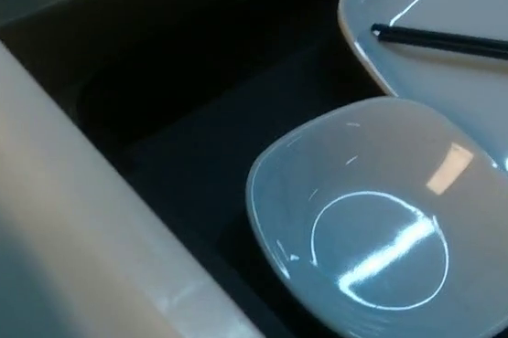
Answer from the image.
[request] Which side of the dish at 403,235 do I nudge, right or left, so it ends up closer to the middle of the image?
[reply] Right.
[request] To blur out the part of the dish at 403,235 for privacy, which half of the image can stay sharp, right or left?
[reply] Left.
